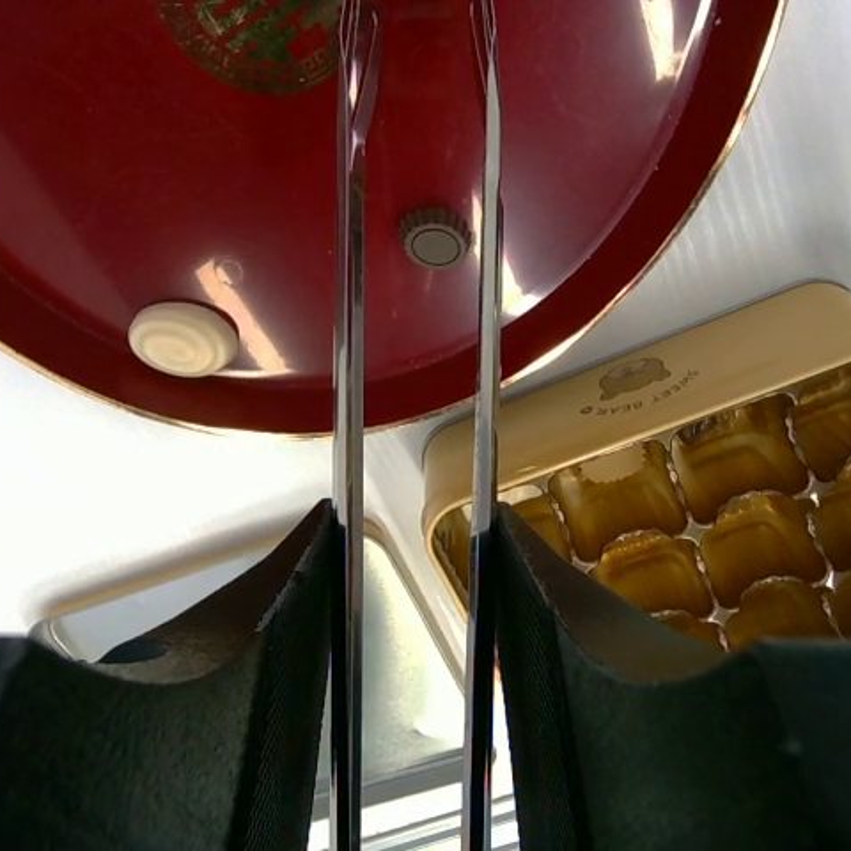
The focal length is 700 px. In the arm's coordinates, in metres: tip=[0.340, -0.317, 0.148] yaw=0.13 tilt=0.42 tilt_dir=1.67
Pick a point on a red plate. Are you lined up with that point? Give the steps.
Red plate: at (78, 163)
Spot straight below the gripper: (411, 328)
Gap right in the image ~ -0.112 m
Gap up in the image ~ 0.059 m
Image right, in the arm's axes = (cos(yaw), sin(yaw)) = (cos(0.13), sin(0.13)) = (0.992, 0.130)
Image up, in the arm's axes = (-sin(yaw), cos(yaw)) = (-0.130, 0.992)
Move = gap right * image right + gap up * image up = -0.112 * (0.992, 0.130) + 0.059 * (-0.130, 0.992) = (-0.119, 0.044) m
New position = tip + move = (0.340, -0.317) + (-0.119, 0.044) = (0.221, -0.273) m
Distance to move = sqrt((-0.119)**2 + 0.044**2) = 0.127 m
Lined up (within 0.02 m)? 0.127 >= 0.02, so no
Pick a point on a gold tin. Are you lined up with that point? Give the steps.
Gold tin: at (752, 474)
Spot straight below the gripper: (411, 328)
Gap right in the image ~ 0.123 m
Gap up in the image ~ -0.044 m
Image right, in the arm's axes = (cos(yaw), sin(yaw)) = (cos(0.13), sin(0.13)) = (0.992, 0.130)
Image up, in the arm's axes = (-sin(yaw), cos(yaw)) = (-0.130, 0.992)
Move = gap right * image right + gap up * image up = 0.123 * (0.992, 0.130) + (-0.044) * (-0.130, 0.992) = (0.128, -0.028) m
New position = tip + move = (0.340, -0.317) + (0.128, -0.028) = (0.468, -0.345) m
Distance to move = sqrt(0.128**2 + (-0.028)**2) = 0.131 m
Lined up (within 0.02 m)? 0.131 >= 0.02, so no
